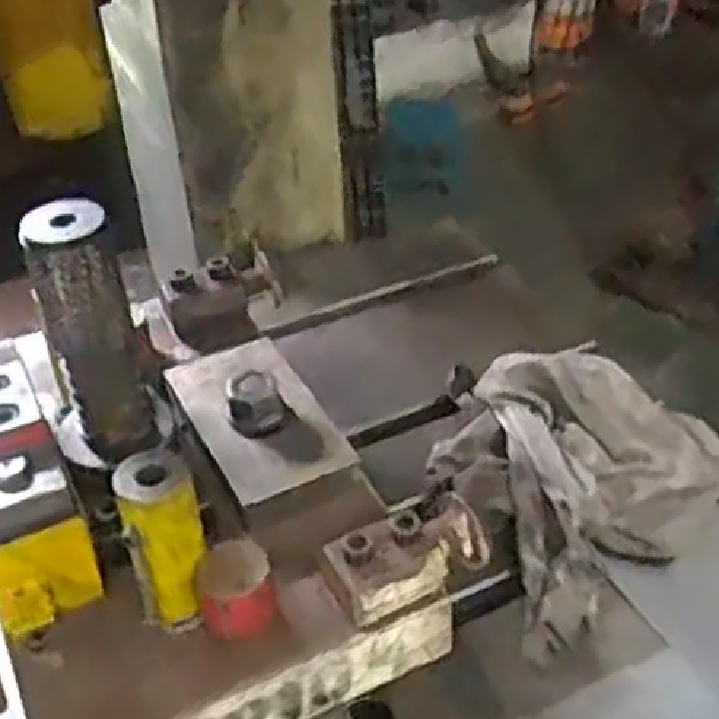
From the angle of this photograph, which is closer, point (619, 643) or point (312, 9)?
point (619, 643)

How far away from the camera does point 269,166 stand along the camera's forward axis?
1.126 meters

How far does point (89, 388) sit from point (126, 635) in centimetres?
14.3

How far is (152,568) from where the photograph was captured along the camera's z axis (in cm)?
57.6

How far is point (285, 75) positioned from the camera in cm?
106.0

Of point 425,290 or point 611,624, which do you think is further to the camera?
point 425,290

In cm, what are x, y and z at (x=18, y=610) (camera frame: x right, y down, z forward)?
(-18.7, 13.8, 59.5)

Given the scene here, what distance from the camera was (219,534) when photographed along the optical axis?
0.665m

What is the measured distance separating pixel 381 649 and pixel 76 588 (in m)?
0.175

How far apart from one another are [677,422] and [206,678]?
1.493 feet

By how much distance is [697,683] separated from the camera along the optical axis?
70.8 cm

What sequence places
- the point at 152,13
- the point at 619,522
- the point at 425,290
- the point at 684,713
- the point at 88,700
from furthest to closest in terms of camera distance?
the point at 425,290
the point at 152,13
the point at 619,522
the point at 684,713
the point at 88,700

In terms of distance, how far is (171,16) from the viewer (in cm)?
96.0

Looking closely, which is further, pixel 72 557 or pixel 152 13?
pixel 152 13

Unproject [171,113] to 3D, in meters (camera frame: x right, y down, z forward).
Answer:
(-0.187, -0.246, 1.050)

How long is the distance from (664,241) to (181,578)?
8.055 ft

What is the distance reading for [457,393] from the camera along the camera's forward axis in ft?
3.130

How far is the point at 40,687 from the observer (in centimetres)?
57.3

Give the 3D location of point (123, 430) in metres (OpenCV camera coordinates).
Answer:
(-0.141, 0.042, 0.638)

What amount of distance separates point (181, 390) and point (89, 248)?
183 millimetres

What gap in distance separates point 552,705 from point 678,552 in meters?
0.161

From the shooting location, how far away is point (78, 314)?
578mm

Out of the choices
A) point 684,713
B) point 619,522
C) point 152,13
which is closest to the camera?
point 684,713
